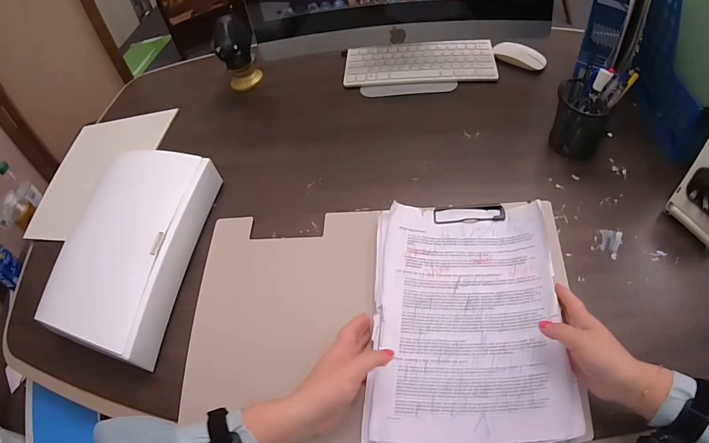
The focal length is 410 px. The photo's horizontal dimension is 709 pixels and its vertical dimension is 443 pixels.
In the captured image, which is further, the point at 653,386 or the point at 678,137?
the point at 678,137

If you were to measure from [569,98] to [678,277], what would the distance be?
11.78 inches

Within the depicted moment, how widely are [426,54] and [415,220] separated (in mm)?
372

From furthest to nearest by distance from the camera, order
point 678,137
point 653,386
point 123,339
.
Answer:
point 678,137 > point 123,339 > point 653,386

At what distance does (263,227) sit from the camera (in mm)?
568

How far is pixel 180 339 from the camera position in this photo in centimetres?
48.6

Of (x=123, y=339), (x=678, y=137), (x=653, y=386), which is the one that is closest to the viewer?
(x=653, y=386)

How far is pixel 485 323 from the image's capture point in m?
0.430

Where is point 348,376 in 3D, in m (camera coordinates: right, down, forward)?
(-0.007, 0.138, 0.346)

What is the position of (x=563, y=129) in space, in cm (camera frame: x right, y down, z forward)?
(30.9, -13.9, 53.9)

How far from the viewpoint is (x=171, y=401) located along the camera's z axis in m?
0.439

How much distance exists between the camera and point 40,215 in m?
0.649

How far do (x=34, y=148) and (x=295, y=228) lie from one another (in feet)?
3.671

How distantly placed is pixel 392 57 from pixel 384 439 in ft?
2.091

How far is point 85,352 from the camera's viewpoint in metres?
0.455

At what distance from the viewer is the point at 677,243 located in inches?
17.29

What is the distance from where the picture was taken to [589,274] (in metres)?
0.448

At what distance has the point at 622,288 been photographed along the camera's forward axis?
1.393ft

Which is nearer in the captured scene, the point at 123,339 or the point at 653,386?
the point at 653,386

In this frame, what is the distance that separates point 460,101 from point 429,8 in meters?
0.522

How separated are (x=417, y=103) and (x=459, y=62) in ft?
0.405

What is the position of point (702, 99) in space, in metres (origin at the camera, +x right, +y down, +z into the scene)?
(0.507, -0.185, 0.413)
